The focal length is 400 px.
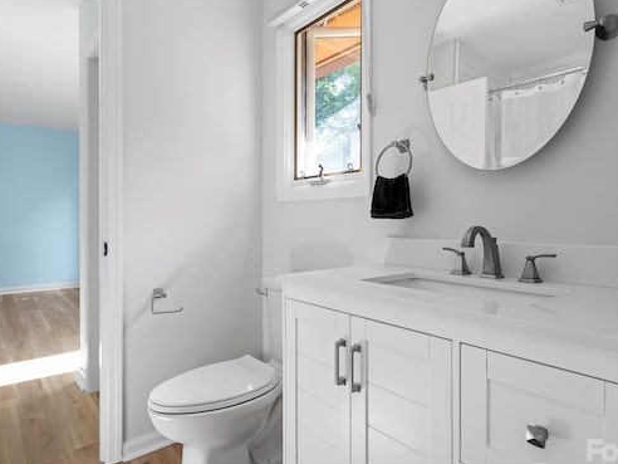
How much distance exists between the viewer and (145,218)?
1.90 metres

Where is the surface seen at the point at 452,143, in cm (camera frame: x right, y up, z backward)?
(48, 29, -134)

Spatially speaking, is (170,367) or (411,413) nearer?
(411,413)

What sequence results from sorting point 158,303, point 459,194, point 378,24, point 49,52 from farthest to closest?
point 49,52
point 158,303
point 378,24
point 459,194

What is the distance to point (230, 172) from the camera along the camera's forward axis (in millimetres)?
2183

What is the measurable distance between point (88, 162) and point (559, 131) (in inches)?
100

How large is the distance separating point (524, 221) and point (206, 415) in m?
1.21

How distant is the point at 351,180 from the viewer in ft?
5.87

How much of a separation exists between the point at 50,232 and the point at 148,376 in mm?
5284

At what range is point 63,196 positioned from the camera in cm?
619

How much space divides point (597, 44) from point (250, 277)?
5.84 ft

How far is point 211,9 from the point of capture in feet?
6.92

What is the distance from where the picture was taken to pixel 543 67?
1.13m

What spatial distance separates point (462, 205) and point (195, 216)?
1305 mm

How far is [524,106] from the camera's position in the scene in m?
1.17

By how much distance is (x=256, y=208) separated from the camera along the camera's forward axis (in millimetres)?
2289

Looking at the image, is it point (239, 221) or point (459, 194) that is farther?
point (239, 221)

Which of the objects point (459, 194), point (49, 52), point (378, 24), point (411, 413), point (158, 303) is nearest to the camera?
point (411, 413)

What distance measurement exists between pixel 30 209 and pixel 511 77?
6.62m

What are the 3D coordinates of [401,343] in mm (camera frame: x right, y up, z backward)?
(204, -247, -877)

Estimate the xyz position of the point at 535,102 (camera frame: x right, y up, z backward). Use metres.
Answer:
(0.64, 0.37, -1.14)

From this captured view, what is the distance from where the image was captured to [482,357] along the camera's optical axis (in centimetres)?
73

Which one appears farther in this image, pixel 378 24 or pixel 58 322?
pixel 58 322
